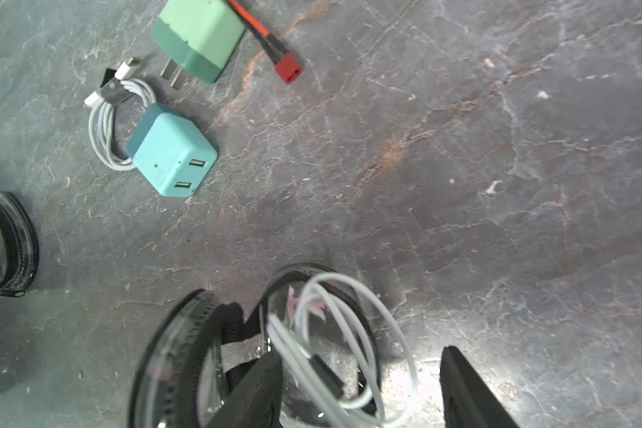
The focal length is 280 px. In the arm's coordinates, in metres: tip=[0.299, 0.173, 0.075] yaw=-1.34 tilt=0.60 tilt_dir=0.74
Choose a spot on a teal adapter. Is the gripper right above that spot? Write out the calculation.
Teal adapter: at (173, 154)
Where the gripper would land: (395, 317)
Gap right in the picture ~ -0.135 m
Gap up in the picture ~ 0.089 m
Picture right, in the arm's axes = (cos(yaw), sin(yaw)) = (cos(-1.34), sin(-1.34)) = (0.229, -0.973)
Picture up, in the arm's axes = (-sin(yaw), cos(yaw)) = (0.973, 0.229)
Move = gap right * picture right + gap up * picture up = -0.135 * (0.229, -0.973) + 0.089 * (0.973, 0.229) = (0.056, 0.152) m
New position = tip + move = (0.299, 0.173) + (0.056, 0.152) = (0.355, 0.325) m
Distance to move = sqrt(0.056**2 + 0.152**2) = 0.162 m
Lined up (within 0.02 m)? 0.162 >= 0.02, so no
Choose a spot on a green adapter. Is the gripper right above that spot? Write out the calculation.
Green adapter: at (197, 29)
Where the gripper would land: (395, 317)
Gap right in the picture ~ -0.116 m
Gap up in the picture ~ 0.160 m
Picture right, in the arm's axes = (cos(yaw), sin(yaw)) = (cos(-1.34), sin(-1.34)) = (0.229, -0.973)
Picture up, in the arm's axes = (-sin(yaw), cos(yaw)) = (0.973, 0.229)
Move = gap right * picture right + gap up * picture up = -0.116 * (0.229, -0.973) + 0.160 * (0.973, 0.229) = (0.129, 0.150) m
New position = tip + move = (0.299, 0.173) + (0.129, 0.150) = (0.428, 0.323) m
Distance to move = sqrt(0.129**2 + 0.150**2) = 0.198 m
Lined up (within 0.02 m)? 0.198 >= 0.02, so no
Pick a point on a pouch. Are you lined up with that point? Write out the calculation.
Pouch: at (173, 361)
Where the gripper would land: (395, 317)
Gap right in the picture ~ -0.061 m
Gap up in the picture ~ 0.003 m
Picture right, in the arm's axes = (cos(yaw), sin(yaw)) = (cos(-1.34), sin(-1.34)) = (0.229, -0.973)
Picture up, in the arm's axes = (-sin(yaw), cos(yaw)) = (0.973, 0.229)
Move = gap right * picture right + gap up * picture up = -0.061 * (0.229, -0.973) + 0.003 * (0.973, 0.229) = (-0.011, 0.060) m
New position = tip + move = (0.299, 0.173) + (-0.011, 0.060) = (0.288, 0.233) m
Distance to move = sqrt((-0.011)**2 + 0.060**2) = 0.061 m
Lined up (within 0.02 m)? 0.061 >= 0.02, so no
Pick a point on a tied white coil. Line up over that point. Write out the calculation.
Tied white coil: at (105, 133)
Where the gripper would land: (395, 317)
Gap right in the picture ~ -0.237 m
Gap up in the picture ~ 0.118 m
Picture right, in the arm's axes = (cos(yaw), sin(yaw)) = (cos(-1.34), sin(-1.34)) = (0.229, -0.973)
Picture up, in the arm's axes = (-sin(yaw), cos(yaw)) = (0.973, 0.229)
Move = gap right * picture right + gap up * picture up = -0.237 * (0.229, -0.973) + 0.118 * (0.973, 0.229) = (0.061, 0.258) m
New position = tip + move = (0.299, 0.173) + (0.061, 0.258) = (0.360, 0.431) m
Distance to move = sqrt(0.061**2 + 0.258**2) = 0.265 m
Lined up already (within 0.02 m)? 0.265 >= 0.02, so no
